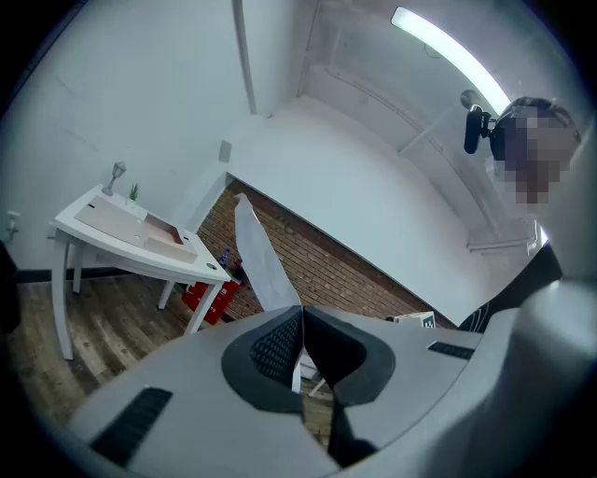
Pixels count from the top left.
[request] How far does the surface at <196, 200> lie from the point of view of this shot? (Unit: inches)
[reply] The surface at <196, 200> sits about 46 inches away.
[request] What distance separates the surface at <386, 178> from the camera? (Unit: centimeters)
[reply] I'd say 143 centimeters.
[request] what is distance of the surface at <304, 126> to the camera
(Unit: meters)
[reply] That's 1.38 meters.
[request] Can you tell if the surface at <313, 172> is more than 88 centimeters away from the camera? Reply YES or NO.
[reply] YES
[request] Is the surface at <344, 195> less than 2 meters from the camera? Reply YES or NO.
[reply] YES
